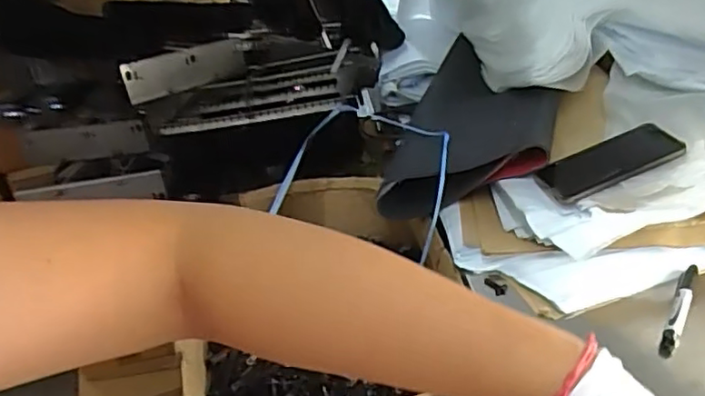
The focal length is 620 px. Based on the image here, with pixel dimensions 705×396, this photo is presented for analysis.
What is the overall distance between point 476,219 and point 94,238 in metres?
0.540

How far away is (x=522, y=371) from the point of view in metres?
0.260

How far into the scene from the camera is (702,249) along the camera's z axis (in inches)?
25.67

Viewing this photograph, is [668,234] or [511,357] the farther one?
[668,234]

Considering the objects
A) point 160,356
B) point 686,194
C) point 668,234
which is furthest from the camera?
point 160,356

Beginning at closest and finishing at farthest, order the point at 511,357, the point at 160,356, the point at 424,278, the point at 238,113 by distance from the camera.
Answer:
the point at 511,357 → the point at 424,278 → the point at 238,113 → the point at 160,356

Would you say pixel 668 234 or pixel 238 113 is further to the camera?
pixel 238 113

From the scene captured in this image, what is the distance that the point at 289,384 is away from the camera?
2.100 ft

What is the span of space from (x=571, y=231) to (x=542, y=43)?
312 millimetres

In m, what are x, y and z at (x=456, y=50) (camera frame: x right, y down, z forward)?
(0.188, -0.261, 1.107)

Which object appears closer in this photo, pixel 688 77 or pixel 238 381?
pixel 238 381

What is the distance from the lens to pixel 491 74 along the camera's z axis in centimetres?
99.8

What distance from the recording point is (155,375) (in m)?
1.143

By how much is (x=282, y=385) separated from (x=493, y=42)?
636mm

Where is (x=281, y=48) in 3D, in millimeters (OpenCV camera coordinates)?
(-114, -250, 1098)

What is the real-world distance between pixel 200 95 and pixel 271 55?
13.6 cm

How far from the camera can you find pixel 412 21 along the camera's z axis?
53.77 inches

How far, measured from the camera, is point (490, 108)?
0.897m

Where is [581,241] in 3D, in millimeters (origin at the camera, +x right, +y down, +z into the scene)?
(253, 47, 653)

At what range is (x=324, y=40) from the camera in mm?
1156

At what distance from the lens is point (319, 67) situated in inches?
41.94

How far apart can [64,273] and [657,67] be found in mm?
743

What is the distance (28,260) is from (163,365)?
38.18 inches
